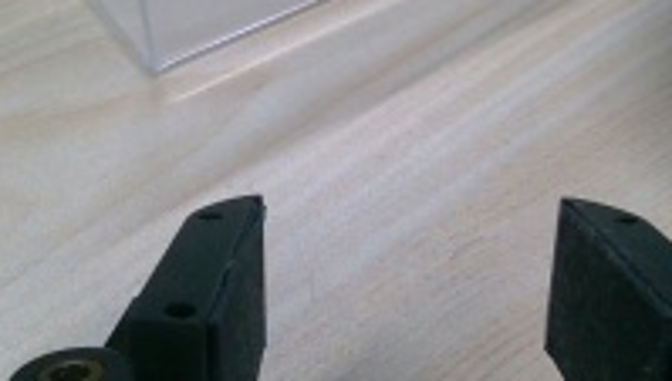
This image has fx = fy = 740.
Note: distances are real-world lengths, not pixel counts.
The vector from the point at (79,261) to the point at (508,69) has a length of 0.11 meters.
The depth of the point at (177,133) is 0.16 meters.
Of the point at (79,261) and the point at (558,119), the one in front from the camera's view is the point at (79,261).
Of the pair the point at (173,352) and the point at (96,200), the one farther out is the point at (96,200).
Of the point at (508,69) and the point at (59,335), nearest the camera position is the point at (59,335).
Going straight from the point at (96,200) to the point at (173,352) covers 0.08 meters.
